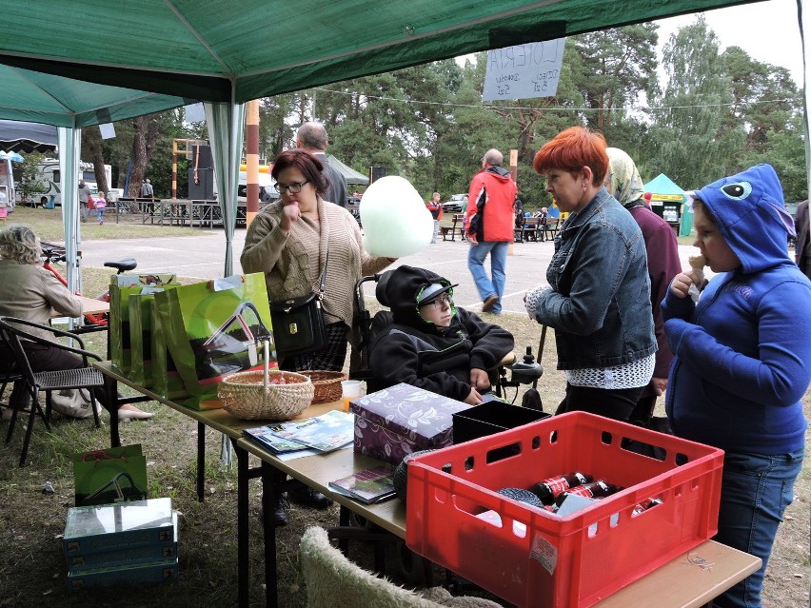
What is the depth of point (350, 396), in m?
2.463
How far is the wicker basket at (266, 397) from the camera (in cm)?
218.8
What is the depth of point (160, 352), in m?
2.473
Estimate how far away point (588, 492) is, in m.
1.519
